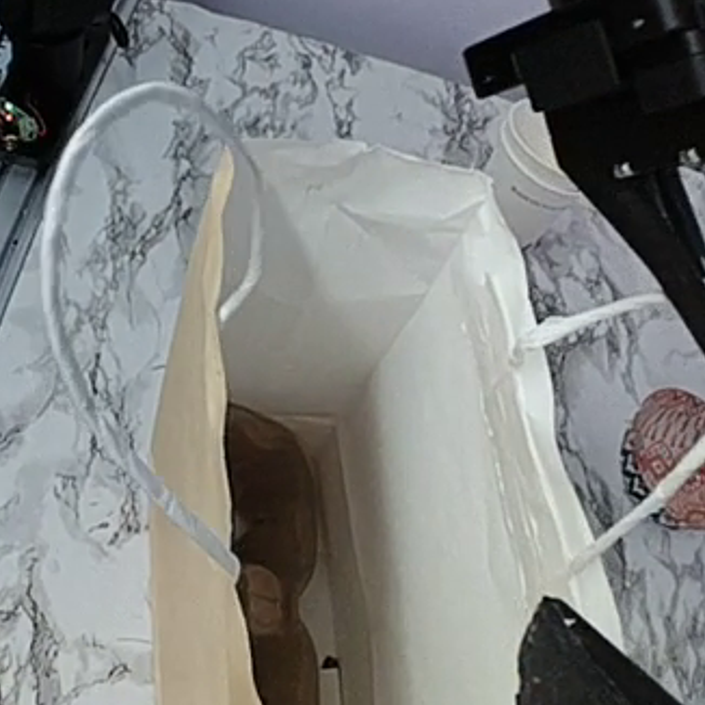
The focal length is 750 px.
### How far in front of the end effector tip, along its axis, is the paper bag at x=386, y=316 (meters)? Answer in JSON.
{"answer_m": 0.241}

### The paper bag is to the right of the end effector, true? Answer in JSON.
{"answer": true}

